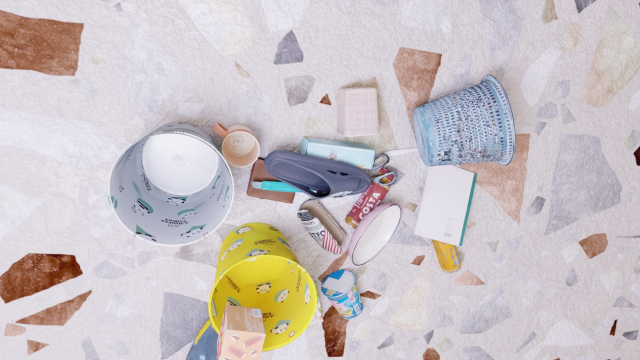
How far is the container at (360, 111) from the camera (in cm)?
110.7
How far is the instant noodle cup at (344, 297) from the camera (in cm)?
125.0
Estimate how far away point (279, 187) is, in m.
1.121
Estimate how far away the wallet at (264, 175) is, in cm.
114.4
